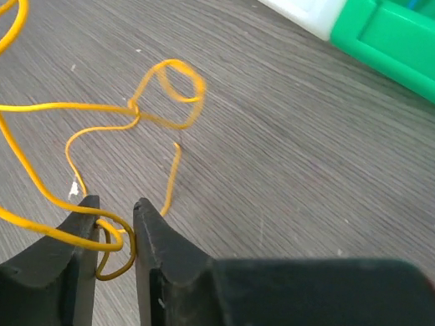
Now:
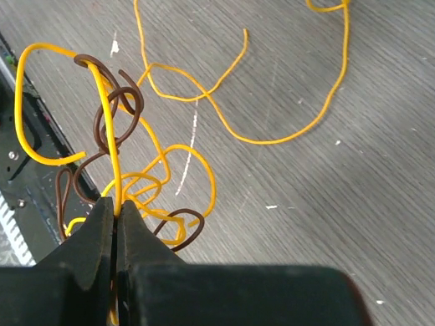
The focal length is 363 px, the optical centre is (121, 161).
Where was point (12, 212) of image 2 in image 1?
out of view
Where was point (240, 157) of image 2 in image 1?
out of view
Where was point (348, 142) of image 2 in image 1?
hidden
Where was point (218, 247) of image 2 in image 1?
out of view
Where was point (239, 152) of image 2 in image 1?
out of view
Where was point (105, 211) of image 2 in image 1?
on the gripper
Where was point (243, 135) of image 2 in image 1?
hidden
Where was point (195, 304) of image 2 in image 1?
on the gripper
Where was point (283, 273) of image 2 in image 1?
on the gripper
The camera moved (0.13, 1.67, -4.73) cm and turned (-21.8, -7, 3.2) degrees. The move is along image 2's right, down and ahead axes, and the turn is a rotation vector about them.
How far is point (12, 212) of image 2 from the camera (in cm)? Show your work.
Match in image 1: out of view, so can't triangulate
Depth ≈ 41.2 cm
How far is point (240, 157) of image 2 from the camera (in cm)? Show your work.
Match in image 1: out of view, so can't triangulate
Depth ≈ 25.7 cm
